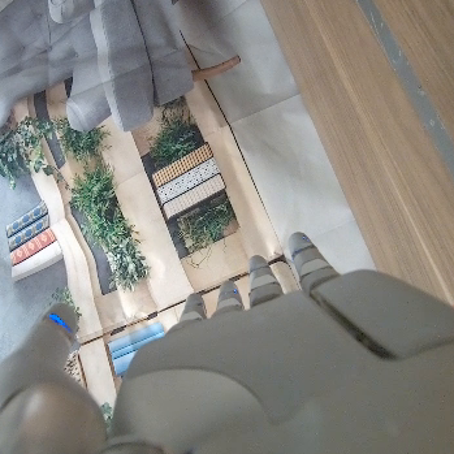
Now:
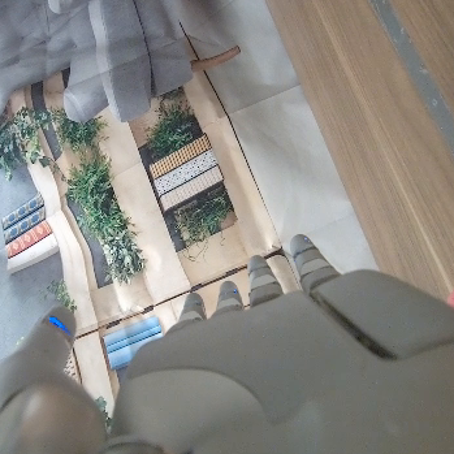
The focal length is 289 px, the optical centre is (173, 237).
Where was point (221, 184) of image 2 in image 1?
[224, 192]
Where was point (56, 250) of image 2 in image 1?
[60, 257]
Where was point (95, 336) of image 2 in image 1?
[100, 342]
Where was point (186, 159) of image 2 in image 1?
[189, 167]
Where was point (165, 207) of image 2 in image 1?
[168, 215]
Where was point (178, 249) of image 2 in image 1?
[182, 256]
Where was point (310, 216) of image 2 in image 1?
[311, 224]
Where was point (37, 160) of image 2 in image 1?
[40, 169]
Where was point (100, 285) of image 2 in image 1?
[105, 292]
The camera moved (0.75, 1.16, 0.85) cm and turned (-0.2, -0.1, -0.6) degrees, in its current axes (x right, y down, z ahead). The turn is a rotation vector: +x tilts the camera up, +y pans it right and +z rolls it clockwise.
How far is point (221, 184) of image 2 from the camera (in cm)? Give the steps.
Match in image 1: (224, 192)
Lens distortion: small
Corrected for the turn = (224, 192) rotated by (0.2, 0.1, 0.6) degrees = (225, 191)
Parallax in y = 191 - 184 = 7 px, too small to triangulate
Depth by eye ≈ 55.1 cm
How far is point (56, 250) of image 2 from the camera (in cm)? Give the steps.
Match in image 1: (60, 257)
Lens distortion: small
Corrected for the turn = (60, 257) rotated by (0.2, 0.1, 0.6) degrees = (60, 255)
Parallax in y = 255 - 250 = 5 px, too small to triangulate
Depth by eye ≈ 68.1 cm
